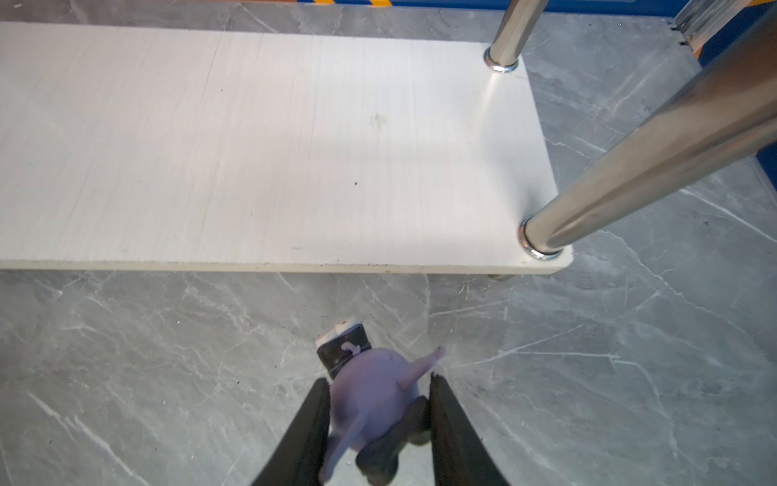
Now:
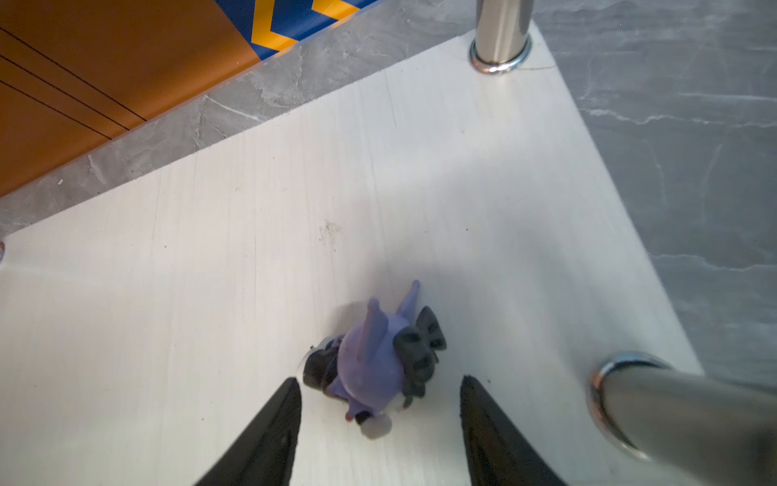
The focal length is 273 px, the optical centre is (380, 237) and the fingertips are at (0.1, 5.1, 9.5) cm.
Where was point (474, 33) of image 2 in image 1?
[490, 44]
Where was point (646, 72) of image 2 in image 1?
[561, 119]
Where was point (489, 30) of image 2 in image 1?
[503, 42]
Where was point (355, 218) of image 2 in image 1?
[398, 118]
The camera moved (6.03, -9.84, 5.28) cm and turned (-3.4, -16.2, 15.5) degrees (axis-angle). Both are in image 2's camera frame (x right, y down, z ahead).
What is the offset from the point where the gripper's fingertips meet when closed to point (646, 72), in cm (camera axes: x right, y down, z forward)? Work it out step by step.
Match in image 1: (561, 119)
Lens distortion: small
Corrected for the turn = (561, 119) rotated by (3.4, 16.2, -15.5) degrees = (653, -7)
Shift in y = -7 - 72 = -79 px
Pixels from centre = -7 - 237 = -244 px
Depth = (focal length · move down - pixels from centre · move ahead) / shift = (273 · (-9.84) - (-244) · 5.28) / (-79) = (-2686.32 - (-1288.32)) / (-79) = -1398 / (-79) = 17.7 cm
Right of the camera ≈ 17.4 cm
Down from the camera ≈ -10.0 cm
From the fingertips = (right, down, depth) - fingertips = (17.4, -10.0, 17.7) - (0.1, 5.1, 9.5) = (17.3, -15.1, 8.2) cm
Between the fingers? no
